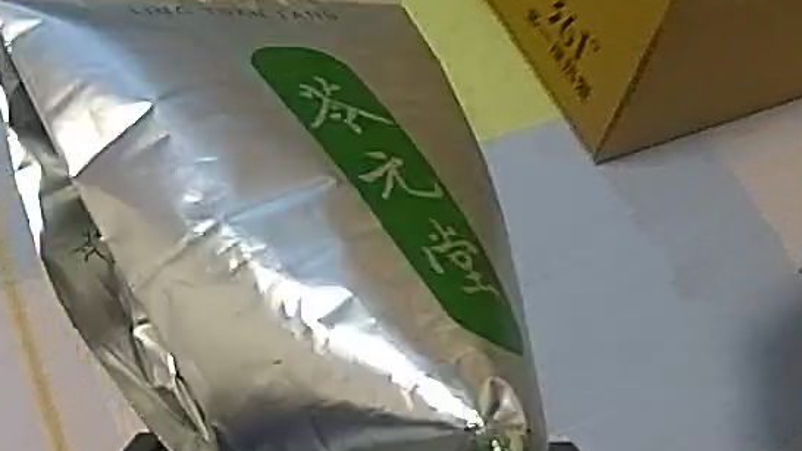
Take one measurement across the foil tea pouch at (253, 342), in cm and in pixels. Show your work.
Actual size ≈ 5.2 cm
Edges: (114, 378), (510, 276)
Apparent size = √((510 - 114)² + (378 - 276)²) = 409 px
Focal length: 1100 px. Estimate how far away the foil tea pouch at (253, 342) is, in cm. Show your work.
Depth = focal length · actual size / apparent size = 1100 · 5.2 / 409 = 14.0 cm
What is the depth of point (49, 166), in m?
0.144
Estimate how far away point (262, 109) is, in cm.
14.7
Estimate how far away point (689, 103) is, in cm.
32.9
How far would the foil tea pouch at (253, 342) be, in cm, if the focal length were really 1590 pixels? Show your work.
Depth = focal length · actual size / apparent size = 1590 · 5.2 / 409 = 20.2 cm
